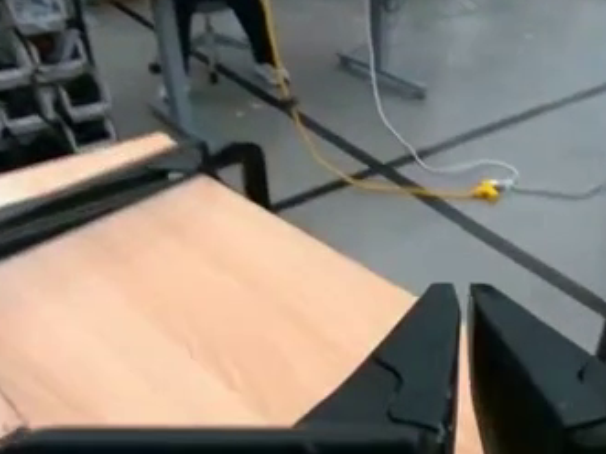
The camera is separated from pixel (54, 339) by 0.4 meters.
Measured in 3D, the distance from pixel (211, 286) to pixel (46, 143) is 2.1 meters.
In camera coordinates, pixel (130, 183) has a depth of 0.8 meters.
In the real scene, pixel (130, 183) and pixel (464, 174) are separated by 1.9 meters, point to point.
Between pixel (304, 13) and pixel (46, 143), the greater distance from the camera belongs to pixel (304, 13).
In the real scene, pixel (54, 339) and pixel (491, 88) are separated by 3.2 meters, point to point.
